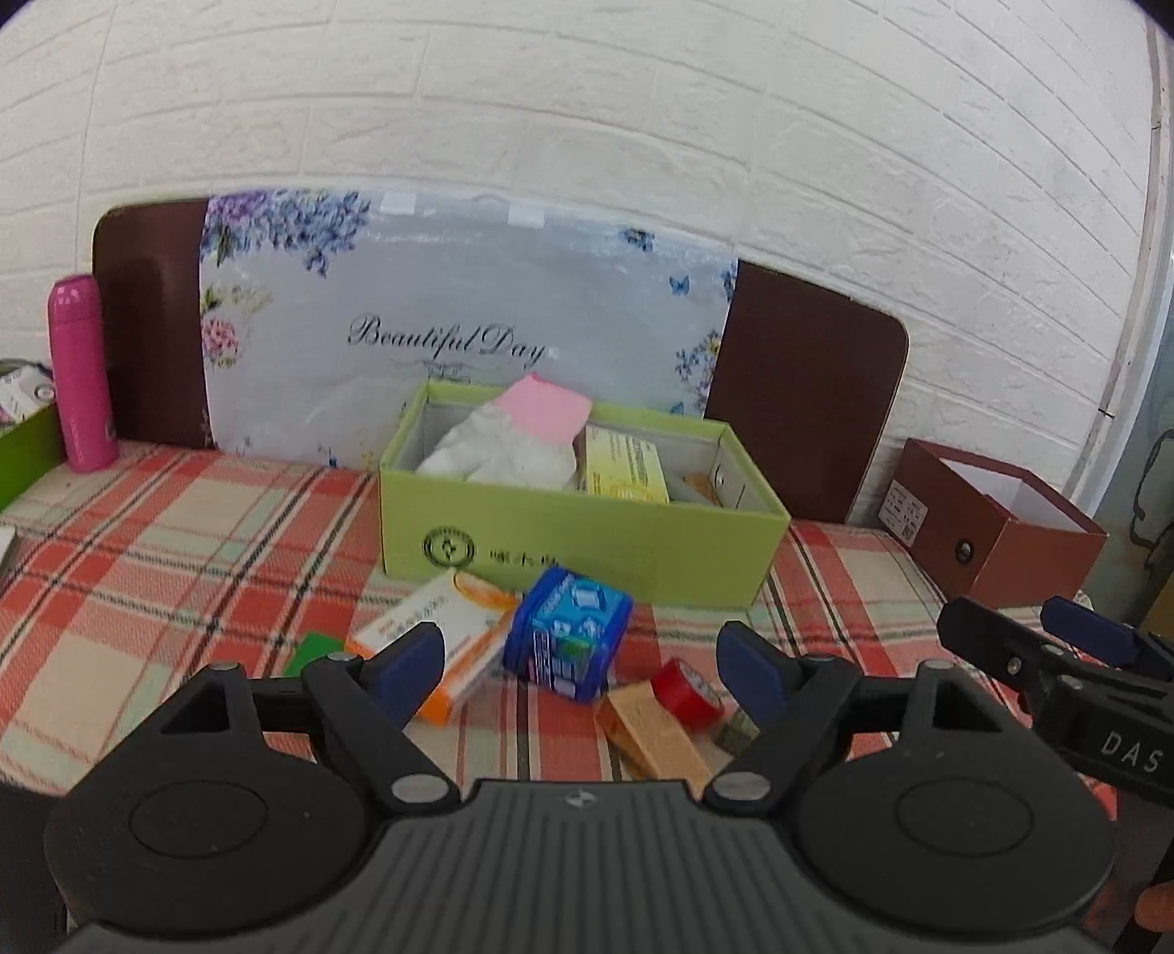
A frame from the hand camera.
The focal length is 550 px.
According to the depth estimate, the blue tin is 0.287 metres from the camera.
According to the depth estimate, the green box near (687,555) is 0.368 metres from the camera.
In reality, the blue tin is 0.058 metres wide.
